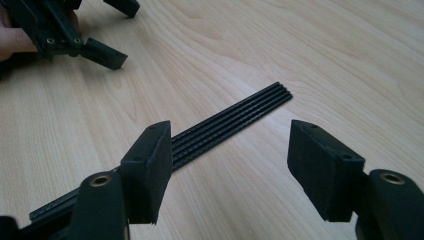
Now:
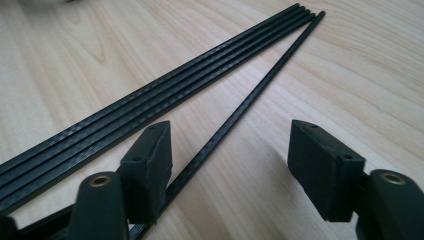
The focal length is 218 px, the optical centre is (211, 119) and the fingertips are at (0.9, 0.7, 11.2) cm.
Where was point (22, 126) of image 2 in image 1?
[81, 165]
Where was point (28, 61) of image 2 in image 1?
[86, 116]
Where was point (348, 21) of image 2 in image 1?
[315, 98]
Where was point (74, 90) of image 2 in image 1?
[115, 141]
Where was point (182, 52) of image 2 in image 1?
[190, 117]
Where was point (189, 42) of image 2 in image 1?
[196, 109]
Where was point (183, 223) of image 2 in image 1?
out of view
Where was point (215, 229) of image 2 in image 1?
out of view
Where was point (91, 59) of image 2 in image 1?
[127, 118]
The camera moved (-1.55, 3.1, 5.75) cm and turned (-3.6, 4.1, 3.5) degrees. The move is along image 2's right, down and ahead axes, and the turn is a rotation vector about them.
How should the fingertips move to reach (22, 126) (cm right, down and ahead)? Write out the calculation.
In image 1: (81, 165)
Lens distortion: small
Corrected for the turn = (81, 165) rotated by (3.6, -4.1, -3.5) degrees = (64, 161)
Parallax in x = 64 - 22 = 42 px
Pixels from centre = 64 - 211 = -147 px
Depth = (focal length * move right - pixels from centre * move ahead) / parallax = (218 * (-1.55) - (-147) * 5.75) / 42 = (-337.9 - (-845.25)) / 42 = 507.35 / 42 = 12.1 cm
Right of the camera = (x - centre x) * depth / focal length = (22 - 211) * 12.1 / 218 = -10.5 cm
Down from the camera = (y - centre y) * depth / focal length = (126 - 119) * 12.1 / 218 = 0.4 cm
From the fingertips = (right, down, depth) - fingertips = (-10.5, 0.4, 12.1) - (0.9, 0.7, 11.2) = (-11.4, -0.3, 0.9) cm
Between the fingers? no
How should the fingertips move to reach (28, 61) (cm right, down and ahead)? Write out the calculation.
In image 1: (86, 116)
Lens distortion: small
Corrected for the turn = (86, 116) rotated by (3.6, -4.1, -3.5) degrees = (64, 110)
Parallax in y = 110 - 61 = 49 px
Pixels from centre = 110 - 119 = -9 px
Depth = (focal length * move down - pixels from centre * move ahead) / parallax = (218 * 3.1 - (-9) * 5.75) / 49 = (675.8 - (-51.75)) / 49 = 727.55 / 49 = 14.8 cm
Right of the camera: about -12.6 cm
Down from the camera: about -4.0 cm
From the fingertips = (right, down, depth) - fingertips = (-12.6, -4.0, 14.8) - (0.9, 0.7, 11.2) = (-13.5, -4.7, 3.6) cm
Between the fingers? no
